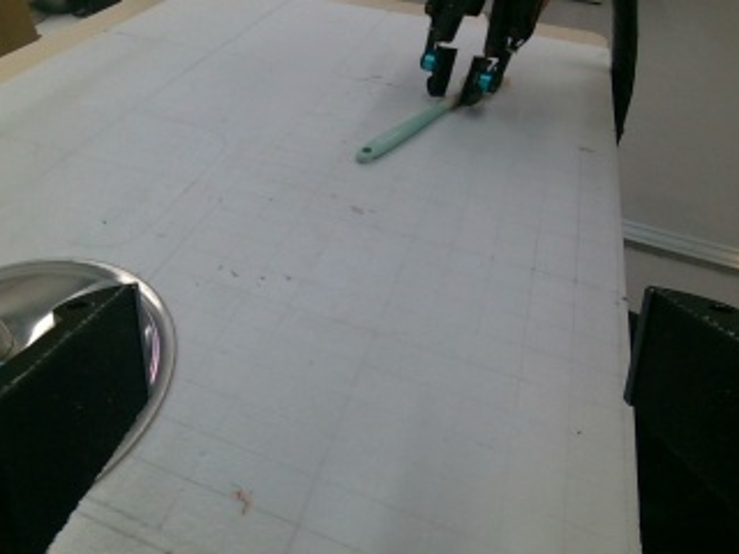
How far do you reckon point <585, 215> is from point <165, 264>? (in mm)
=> About 265 millimeters.
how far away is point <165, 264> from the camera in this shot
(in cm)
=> It's about 27.5 centimeters away.
